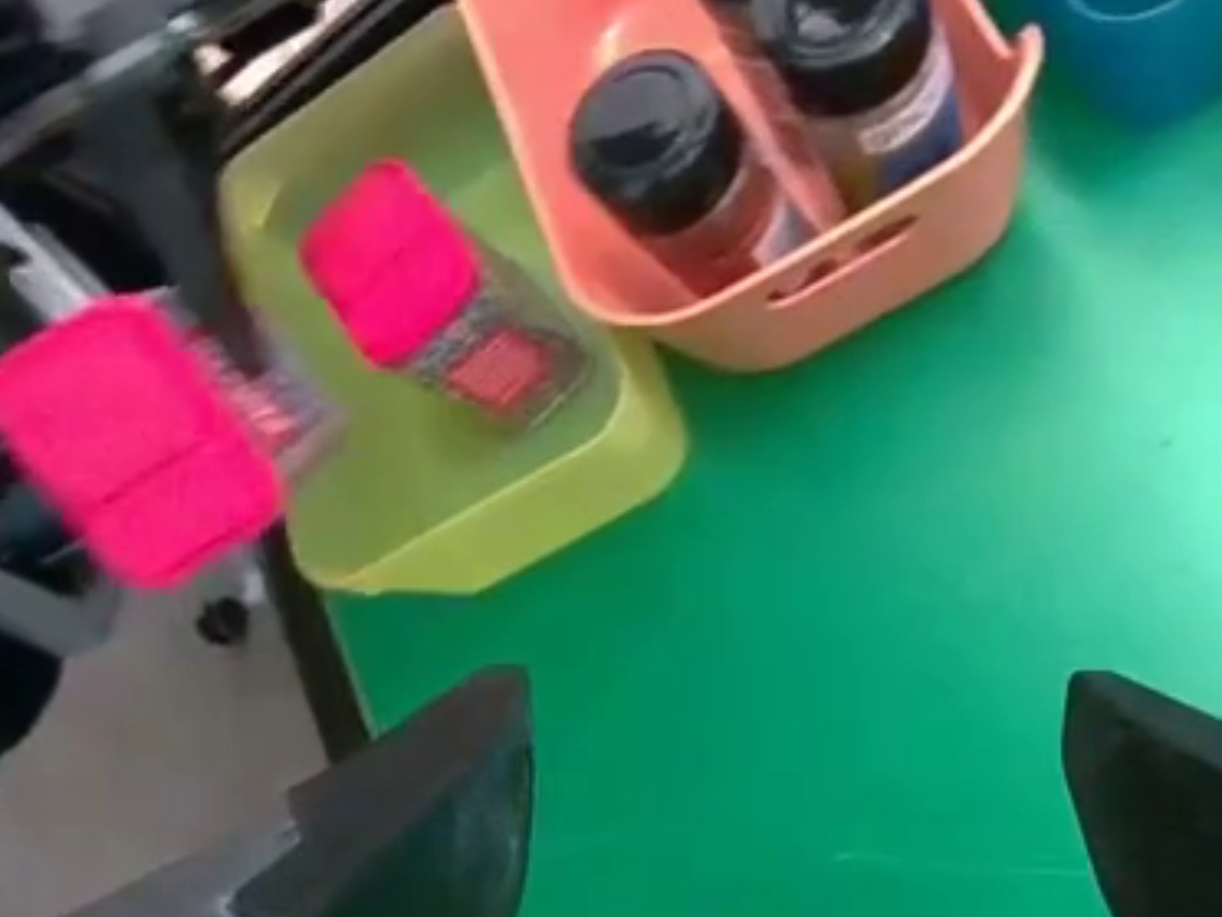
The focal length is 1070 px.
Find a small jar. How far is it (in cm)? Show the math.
Location: (668, 162)
Opposite edges: (608, 73), (741, 273)
Size in pixels = √((741 - 608)² + (273 - 73)²) = 240 px
Real size ≈ 6.5 cm
Depth = focal length × real size / size in pixels = 1070 × 6.5 / 240 = 29.0 cm
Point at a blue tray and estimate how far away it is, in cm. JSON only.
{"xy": [1171, 14], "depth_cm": 28.3}
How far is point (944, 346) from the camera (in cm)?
34.8
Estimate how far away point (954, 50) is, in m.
0.315
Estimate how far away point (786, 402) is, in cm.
36.5
